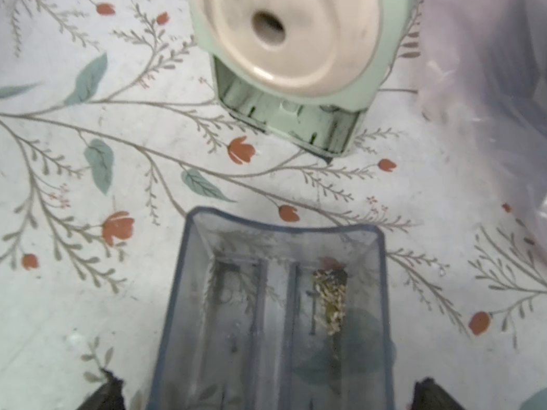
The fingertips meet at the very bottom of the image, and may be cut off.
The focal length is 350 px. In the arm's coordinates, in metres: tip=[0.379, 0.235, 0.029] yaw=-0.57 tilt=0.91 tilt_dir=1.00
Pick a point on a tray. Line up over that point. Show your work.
Tray: pixel (270, 356)
Where the gripper would land: (272, 404)
Gap right in the picture ~ -0.001 m
Gap up in the picture ~ 0.014 m
Picture right, in the arm's axes = (cos(yaw), sin(yaw)) = (cos(-0.57), sin(-0.57)) = (0.842, -0.540)
Picture up, in the arm's axes = (-sin(yaw), cos(yaw)) = (0.540, 0.842)
Move = gap right * picture right + gap up * picture up = -0.001 * (0.842, -0.540) + 0.014 * (0.540, 0.842) = (0.007, 0.012) m
New position = tip + move = (0.379, 0.235) + (0.007, 0.012) = (0.386, 0.247) m
Length of the move = sqrt(0.007**2 + 0.012**2) = 0.014 m
Lined up before moving (within 0.02 m)? 0.014 < 0.02, so yes
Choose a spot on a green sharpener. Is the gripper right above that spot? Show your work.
Green sharpener: pixel (289, 9)
Where the gripper would land: (272, 404)
Gap right in the picture ~ 0.002 m
Gap up in the picture ~ 0.074 m
Picture right, in the arm's axes = (cos(yaw), sin(yaw)) = (cos(-0.57), sin(-0.57)) = (0.842, -0.540)
Picture up, in the arm's axes = (-sin(yaw), cos(yaw)) = (0.540, 0.842)
Move = gap right * picture right + gap up * picture up = 0.002 * (0.842, -0.540) + 0.074 * (0.540, 0.842) = (0.042, 0.061) m
New position = tip + move = (0.379, 0.235) + (0.042, 0.061) = (0.421, 0.296) m
Length of the move = sqrt(0.042**2 + 0.061**2) = 0.074 m
Lined up (within 0.02 m)? 0.074 >= 0.02, so no
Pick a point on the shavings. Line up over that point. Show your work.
Shavings: pixel (332, 296)
Where the gripper would land: (272, 404)
Gap right in the picture ~ 0.021 m
Gap up in the picture ~ 0.032 m
Picture right, in the arm's axes = (cos(yaw), sin(yaw)) = (cos(-0.57), sin(-0.57)) = (0.842, -0.540)
Picture up, in the arm's axes = (-sin(yaw), cos(yaw)) = (0.540, 0.842)
Move = gap right * picture right + gap up * picture up = 0.021 * (0.842, -0.540) + 0.032 * (0.540, 0.842) = (0.035, 0.016) m
New position = tip + move = (0.379, 0.235) + (0.035, 0.016) = (0.414, 0.251) m
Length of the move = sqrt(0.035**2 + 0.016**2) = 0.038 m
Lined up before moving (within 0.02 m)? 0.038 >= 0.02, so no
